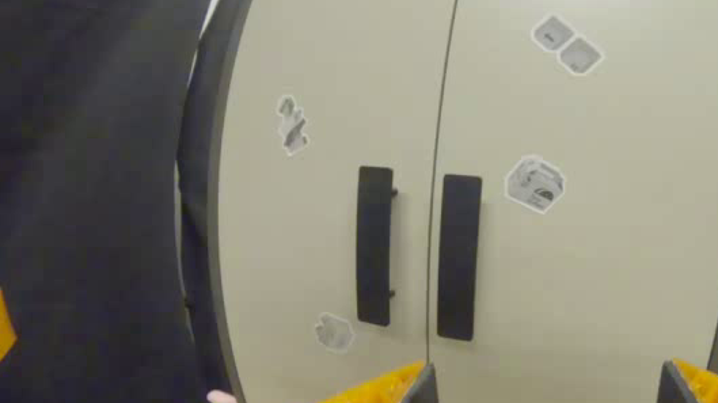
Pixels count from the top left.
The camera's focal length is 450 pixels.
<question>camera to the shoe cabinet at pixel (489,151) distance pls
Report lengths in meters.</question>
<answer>It's roughly 0.333 m from the lens.</answer>
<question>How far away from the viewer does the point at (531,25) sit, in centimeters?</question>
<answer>It's 31.2 cm away.</answer>
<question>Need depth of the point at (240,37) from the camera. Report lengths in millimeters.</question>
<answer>It's roughly 466 mm from the lens.</answer>
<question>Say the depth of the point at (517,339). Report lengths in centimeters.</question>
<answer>The depth is 33.0 cm.</answer>
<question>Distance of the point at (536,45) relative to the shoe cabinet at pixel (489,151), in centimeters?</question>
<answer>I'd say 10.8 cm.</answer>
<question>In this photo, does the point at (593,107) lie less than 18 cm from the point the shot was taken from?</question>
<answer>no</answer>
